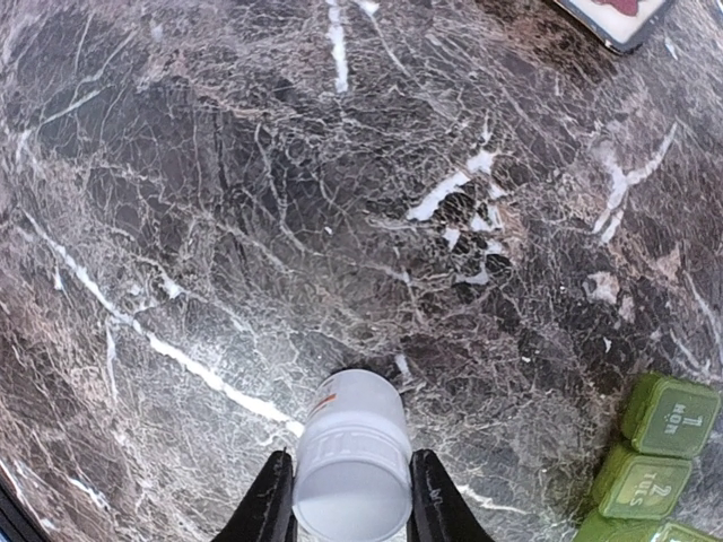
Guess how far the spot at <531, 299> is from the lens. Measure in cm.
12.9
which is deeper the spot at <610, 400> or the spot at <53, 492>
spot at <53, 492>
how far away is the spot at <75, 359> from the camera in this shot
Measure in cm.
15.2
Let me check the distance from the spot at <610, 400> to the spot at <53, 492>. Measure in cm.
29.7
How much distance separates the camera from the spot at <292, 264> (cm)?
13.8
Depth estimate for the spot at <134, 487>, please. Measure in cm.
15.1
